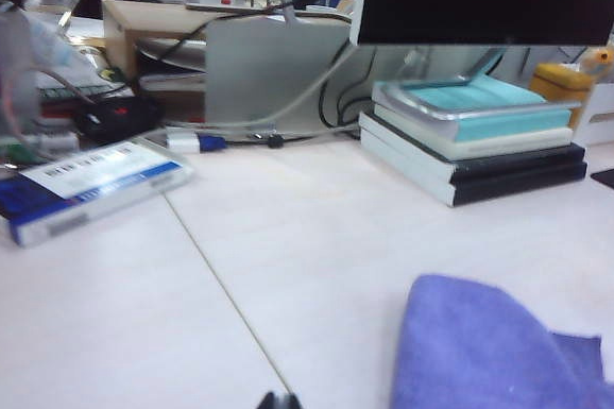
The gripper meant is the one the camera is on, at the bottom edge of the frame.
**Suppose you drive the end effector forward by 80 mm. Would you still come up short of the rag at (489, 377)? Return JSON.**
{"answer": true}

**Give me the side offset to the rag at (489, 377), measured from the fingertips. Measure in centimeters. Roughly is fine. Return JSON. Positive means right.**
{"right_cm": 12}

